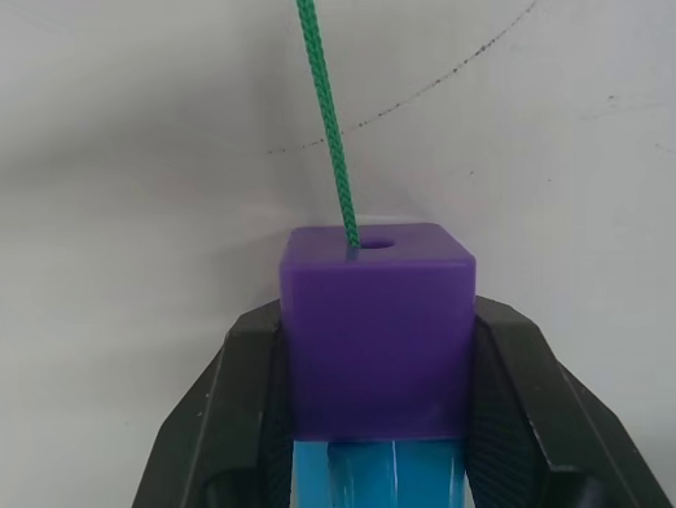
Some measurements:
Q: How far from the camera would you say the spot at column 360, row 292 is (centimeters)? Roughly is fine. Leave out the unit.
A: 7
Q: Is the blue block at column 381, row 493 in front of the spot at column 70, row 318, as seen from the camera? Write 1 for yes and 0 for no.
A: 1
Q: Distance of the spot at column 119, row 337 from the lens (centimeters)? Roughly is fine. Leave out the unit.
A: 11
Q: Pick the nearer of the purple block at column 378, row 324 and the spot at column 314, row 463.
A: purple block at column 378, row 324
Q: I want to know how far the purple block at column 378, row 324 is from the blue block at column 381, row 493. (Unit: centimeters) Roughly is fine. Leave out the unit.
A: 3
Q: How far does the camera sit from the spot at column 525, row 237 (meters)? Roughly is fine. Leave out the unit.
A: 0.10
